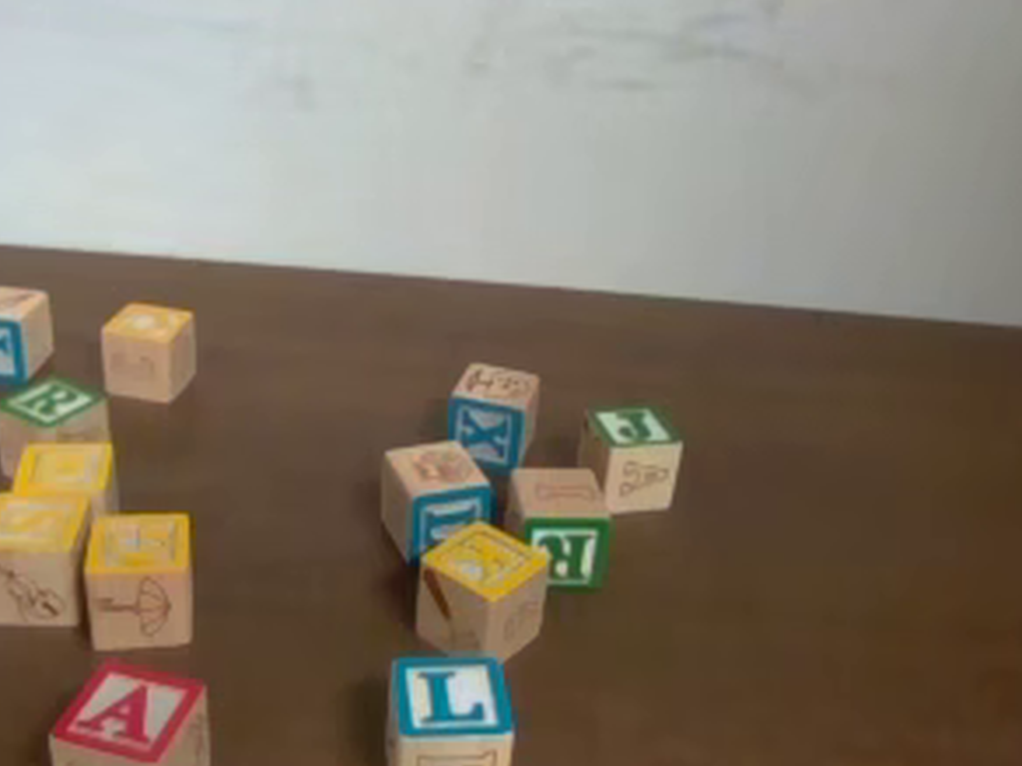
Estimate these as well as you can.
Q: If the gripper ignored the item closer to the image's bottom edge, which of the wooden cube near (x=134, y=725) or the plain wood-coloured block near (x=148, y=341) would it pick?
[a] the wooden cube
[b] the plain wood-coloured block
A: b
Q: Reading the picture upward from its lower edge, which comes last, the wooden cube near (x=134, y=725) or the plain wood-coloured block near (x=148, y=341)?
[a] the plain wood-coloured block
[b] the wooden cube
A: a
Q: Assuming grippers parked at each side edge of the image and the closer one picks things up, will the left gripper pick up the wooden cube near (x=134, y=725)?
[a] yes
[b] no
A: a
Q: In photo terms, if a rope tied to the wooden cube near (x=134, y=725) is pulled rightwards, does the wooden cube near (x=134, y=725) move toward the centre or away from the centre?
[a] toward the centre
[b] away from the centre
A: a
